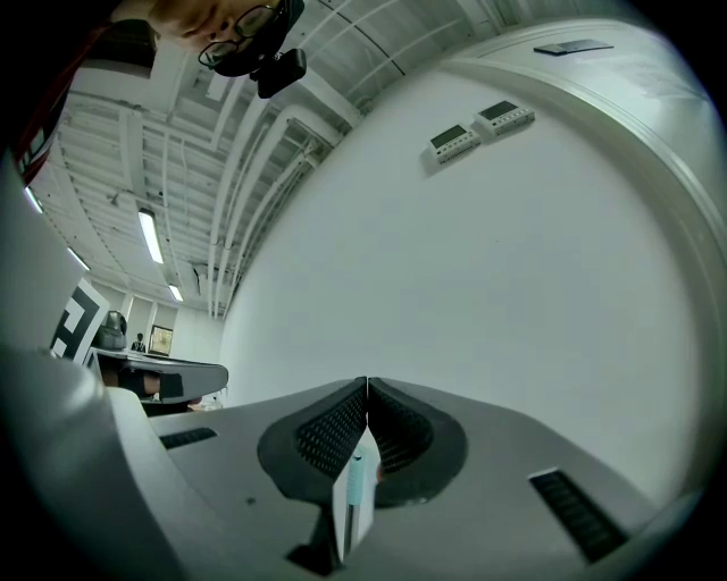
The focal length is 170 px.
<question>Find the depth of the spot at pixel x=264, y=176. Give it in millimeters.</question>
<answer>1244mm</answer>
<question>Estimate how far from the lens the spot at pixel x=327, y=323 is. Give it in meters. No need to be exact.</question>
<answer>0.36m</answer>
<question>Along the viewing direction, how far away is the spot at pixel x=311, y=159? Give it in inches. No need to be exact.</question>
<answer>34in</answer>
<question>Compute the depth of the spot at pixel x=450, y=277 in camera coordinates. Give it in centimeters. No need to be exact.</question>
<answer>21cm</answer>
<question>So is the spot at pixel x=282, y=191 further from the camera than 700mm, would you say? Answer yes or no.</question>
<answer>yes</answer>
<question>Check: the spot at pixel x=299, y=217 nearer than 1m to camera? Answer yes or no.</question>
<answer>yes</answer>
